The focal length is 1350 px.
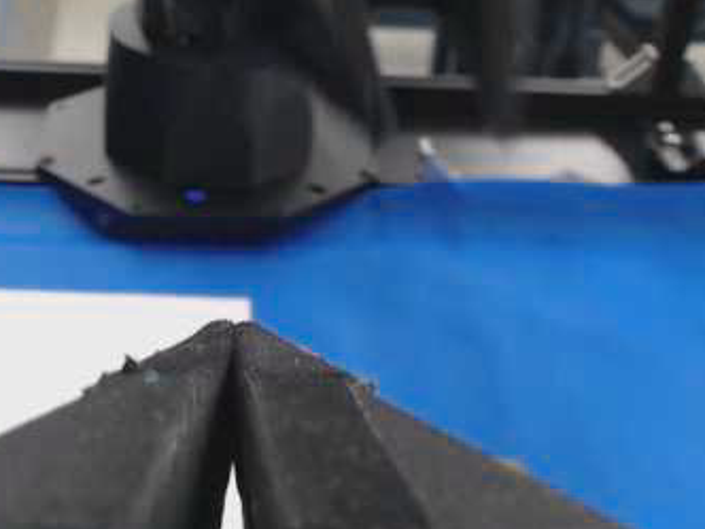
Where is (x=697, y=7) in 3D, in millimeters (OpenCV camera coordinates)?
(231, -173, 941)

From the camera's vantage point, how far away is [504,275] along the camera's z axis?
2.467ft

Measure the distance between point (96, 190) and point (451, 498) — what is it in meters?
0.671

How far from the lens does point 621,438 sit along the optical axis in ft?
2.068

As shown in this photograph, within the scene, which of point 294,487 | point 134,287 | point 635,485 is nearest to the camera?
point 294,487

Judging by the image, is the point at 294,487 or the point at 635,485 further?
the point at 635,485

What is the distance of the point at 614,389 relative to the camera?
0.664 metres

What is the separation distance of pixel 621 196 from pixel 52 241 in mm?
336

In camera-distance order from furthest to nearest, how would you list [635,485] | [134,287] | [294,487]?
[134,287], [635,485], [294,487]

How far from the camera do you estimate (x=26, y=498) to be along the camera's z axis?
95mm

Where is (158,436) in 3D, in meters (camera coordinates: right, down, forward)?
(-0.016, 0.014, 0.113)

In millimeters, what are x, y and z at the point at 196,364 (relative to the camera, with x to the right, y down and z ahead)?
(-16, 10, 140)

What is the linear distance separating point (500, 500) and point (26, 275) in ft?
2.068

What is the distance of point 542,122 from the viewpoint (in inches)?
37.18

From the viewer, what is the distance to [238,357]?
0.147m

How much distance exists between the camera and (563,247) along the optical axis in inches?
30.90

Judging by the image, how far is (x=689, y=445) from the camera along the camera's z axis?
63.0 cm

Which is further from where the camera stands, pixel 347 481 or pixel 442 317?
pixel 442 317

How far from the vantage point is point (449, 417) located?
0.630 metres

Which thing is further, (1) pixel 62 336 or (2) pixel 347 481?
(1) pixel 62 336

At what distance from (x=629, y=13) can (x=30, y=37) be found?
1.407 metres

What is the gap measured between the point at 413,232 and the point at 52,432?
67.3 centimetres

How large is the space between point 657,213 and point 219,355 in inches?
27.60
